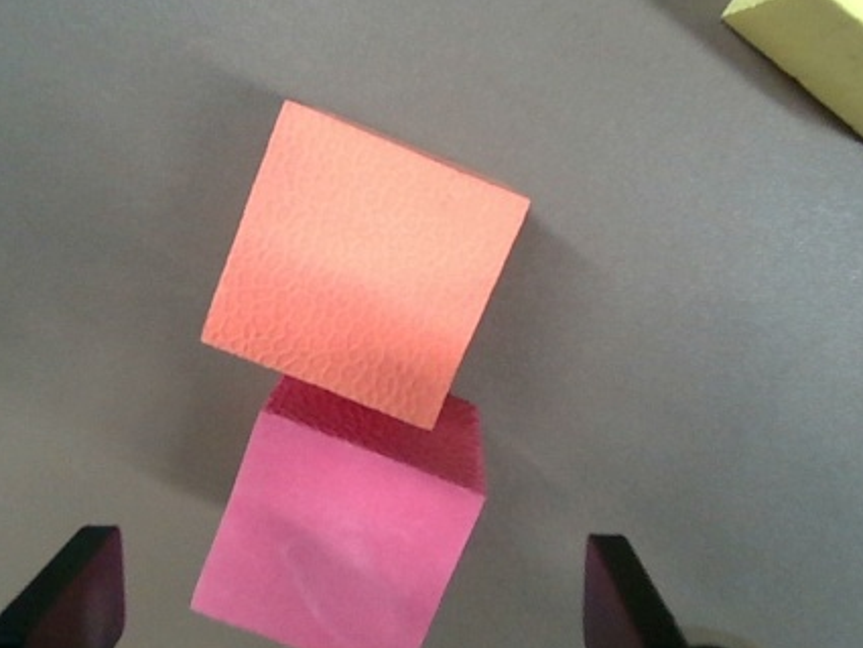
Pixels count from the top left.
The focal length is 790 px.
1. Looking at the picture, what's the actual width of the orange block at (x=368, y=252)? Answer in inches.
2.3 in
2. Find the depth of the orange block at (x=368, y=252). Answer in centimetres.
18.0 cm
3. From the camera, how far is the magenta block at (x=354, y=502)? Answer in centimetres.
19.5 cm
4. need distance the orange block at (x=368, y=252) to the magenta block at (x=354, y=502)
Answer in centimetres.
6.3 cm
